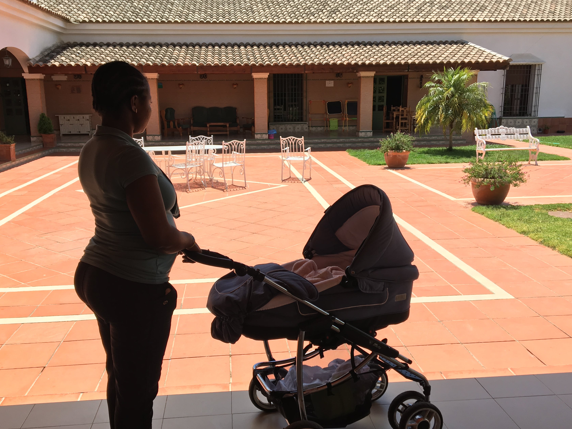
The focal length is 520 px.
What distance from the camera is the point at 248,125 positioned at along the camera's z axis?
71.8 feet

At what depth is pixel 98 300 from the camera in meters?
2.10

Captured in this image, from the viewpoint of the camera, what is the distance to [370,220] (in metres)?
2.97

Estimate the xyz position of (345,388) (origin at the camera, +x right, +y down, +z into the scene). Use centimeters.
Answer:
(31, 92, 277)

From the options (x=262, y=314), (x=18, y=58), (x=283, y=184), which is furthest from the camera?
(x=18, y=58)

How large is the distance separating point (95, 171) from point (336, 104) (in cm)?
2099

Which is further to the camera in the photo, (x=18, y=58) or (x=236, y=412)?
(x=18, y=58)

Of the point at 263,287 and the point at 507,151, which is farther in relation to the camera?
the point at 507,151

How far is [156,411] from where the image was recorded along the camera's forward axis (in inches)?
120

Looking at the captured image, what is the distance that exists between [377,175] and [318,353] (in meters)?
10.0

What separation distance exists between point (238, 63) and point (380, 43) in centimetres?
657

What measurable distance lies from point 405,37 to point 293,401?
858 inches

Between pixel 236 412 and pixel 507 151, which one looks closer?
pixel 236 412

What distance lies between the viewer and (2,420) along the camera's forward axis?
117 inches

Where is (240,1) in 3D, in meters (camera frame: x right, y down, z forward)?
(-2.08, -9.81, 24.31)

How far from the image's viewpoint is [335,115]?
2209 cm

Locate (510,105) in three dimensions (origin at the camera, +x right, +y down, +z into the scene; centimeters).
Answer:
(978, -476, 2290)

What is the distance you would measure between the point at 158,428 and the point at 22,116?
2146 centimetres

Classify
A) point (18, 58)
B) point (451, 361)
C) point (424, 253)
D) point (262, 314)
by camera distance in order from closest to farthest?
point (262, 314) < point (451, 361) < point (424, 253) < point (18, 58)

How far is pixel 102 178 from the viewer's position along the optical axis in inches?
78.7

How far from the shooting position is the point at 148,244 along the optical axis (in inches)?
79.9

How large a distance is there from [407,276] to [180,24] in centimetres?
2082

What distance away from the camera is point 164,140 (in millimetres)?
19358
